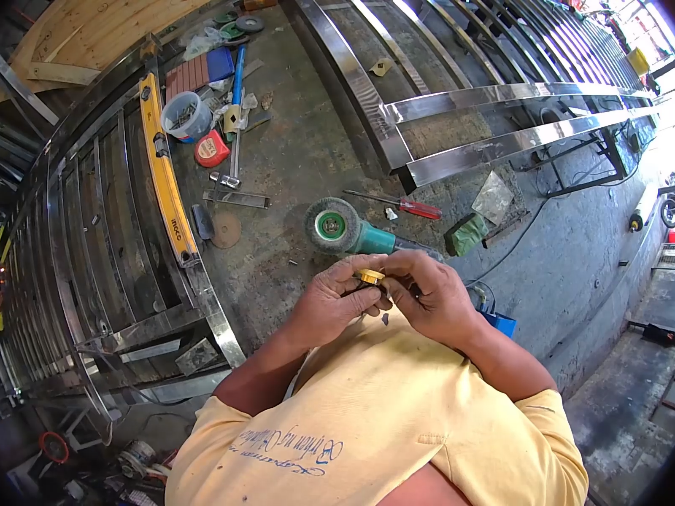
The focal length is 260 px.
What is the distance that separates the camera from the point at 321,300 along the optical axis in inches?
11.41

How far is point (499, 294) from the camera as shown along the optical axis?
51.21 inches

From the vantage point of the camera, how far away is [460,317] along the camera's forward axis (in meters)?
0.253

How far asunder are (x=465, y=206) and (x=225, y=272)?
1.897 feet

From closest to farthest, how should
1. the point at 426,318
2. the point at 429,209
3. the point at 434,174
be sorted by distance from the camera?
the point at 426,318
the point at 434,174
the point at 429,209

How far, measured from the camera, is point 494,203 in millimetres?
552

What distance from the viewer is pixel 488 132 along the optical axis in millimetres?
552

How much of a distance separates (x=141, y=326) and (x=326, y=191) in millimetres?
569

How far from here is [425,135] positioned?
55.2 centimetres

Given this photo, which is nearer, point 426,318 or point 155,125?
point 426,318

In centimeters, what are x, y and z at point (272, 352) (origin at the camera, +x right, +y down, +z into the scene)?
(-8.1, 12.5, 30.1)

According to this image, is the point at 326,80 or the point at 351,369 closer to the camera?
the point at 351,369

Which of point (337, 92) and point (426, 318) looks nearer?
point (426, 318)

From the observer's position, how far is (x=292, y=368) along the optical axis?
1.087ft

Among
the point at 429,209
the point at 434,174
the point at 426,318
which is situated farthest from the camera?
the point at 429,209

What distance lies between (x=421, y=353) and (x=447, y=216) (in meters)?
0.374

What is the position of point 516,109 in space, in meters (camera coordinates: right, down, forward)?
(1.182, -0.922, 1.210)

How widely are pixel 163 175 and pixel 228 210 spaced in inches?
7.13

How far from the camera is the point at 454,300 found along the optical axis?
0.250 metres

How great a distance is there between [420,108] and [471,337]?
455 millimetres

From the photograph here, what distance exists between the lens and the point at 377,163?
55.5 centimetres

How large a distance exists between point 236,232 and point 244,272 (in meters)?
0.092

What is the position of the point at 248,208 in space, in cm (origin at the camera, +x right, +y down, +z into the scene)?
(-19.8, -9.8, 55.2)
